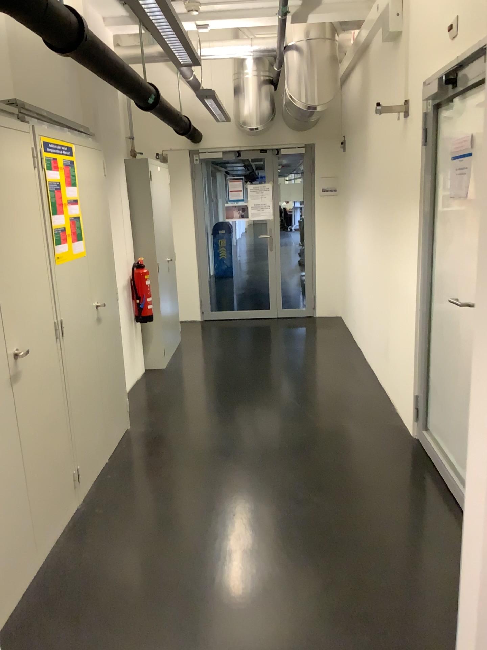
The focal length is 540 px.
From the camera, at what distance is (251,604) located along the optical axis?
209 cm

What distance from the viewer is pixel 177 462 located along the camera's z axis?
3252mm

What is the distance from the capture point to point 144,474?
311cm

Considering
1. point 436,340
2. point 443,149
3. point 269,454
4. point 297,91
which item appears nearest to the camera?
point 443,149

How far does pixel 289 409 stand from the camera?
13.1ft

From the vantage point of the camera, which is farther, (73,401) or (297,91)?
(297,91)

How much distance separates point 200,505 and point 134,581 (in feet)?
1.96

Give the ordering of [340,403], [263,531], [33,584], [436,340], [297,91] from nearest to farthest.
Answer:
[33,584] → [263,531] → [436,340] → [340,403] → [297,91]

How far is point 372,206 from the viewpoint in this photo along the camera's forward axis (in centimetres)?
448

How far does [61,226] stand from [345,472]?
2026 mm

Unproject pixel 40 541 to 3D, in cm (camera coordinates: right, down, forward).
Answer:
(-89, 98, 237)

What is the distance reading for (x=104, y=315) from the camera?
11.2 feet

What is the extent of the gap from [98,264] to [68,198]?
1.95 feet

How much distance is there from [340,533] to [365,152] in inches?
129

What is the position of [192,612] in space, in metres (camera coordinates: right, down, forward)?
(-0.19, 1.12, 2.06)

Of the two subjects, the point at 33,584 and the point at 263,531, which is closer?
the point at 33,584

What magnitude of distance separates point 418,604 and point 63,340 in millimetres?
1944

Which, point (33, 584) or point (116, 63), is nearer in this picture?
point (33, 584)

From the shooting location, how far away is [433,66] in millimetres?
2641

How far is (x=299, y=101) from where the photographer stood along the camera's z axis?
477cm

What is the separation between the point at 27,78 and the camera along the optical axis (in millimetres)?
3217

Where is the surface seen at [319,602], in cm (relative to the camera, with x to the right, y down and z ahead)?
(30, 110, 209)

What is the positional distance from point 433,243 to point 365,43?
1798 millimetres
